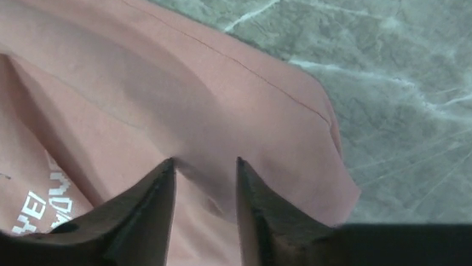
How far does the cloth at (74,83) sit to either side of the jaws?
Left 64mm.
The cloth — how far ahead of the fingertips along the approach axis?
38mm.
